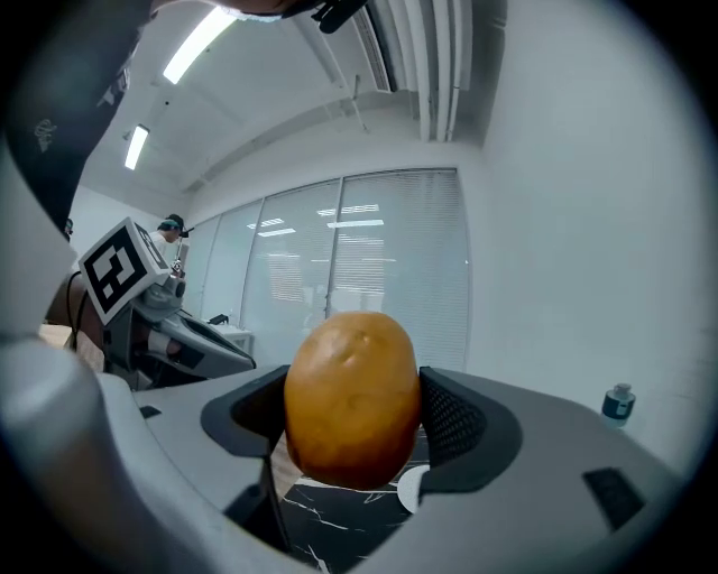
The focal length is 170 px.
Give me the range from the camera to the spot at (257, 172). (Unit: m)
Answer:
2.15 m
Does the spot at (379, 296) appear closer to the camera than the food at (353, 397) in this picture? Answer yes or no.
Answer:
no
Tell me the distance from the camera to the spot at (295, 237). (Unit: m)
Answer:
1.67 m
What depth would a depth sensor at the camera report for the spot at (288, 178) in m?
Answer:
1.86 m
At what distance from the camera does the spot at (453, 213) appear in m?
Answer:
1.22 m
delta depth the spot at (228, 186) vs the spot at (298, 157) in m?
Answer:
0.53 m
